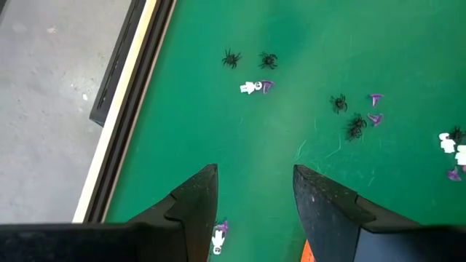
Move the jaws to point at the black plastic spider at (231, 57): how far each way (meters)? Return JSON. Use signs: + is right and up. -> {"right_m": -0.017, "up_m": 0.039}
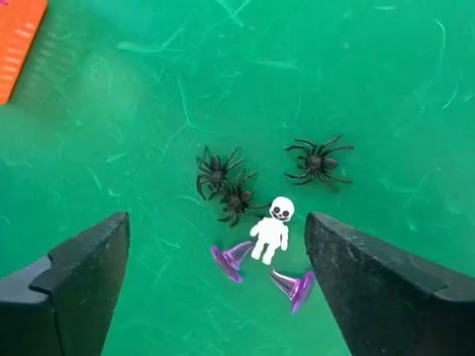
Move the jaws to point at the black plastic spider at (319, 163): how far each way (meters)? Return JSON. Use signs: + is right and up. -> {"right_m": 0.053, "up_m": 0.005}
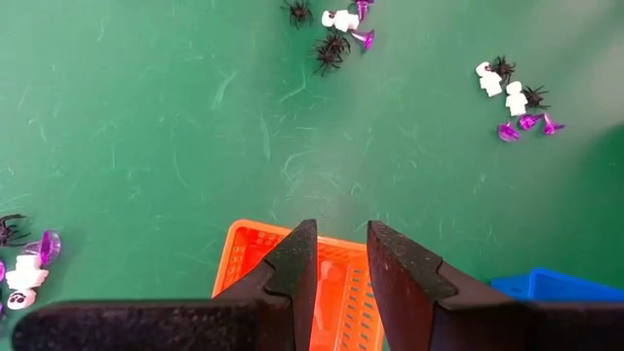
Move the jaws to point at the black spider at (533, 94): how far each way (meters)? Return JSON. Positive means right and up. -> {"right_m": 0.224, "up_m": 0.026}
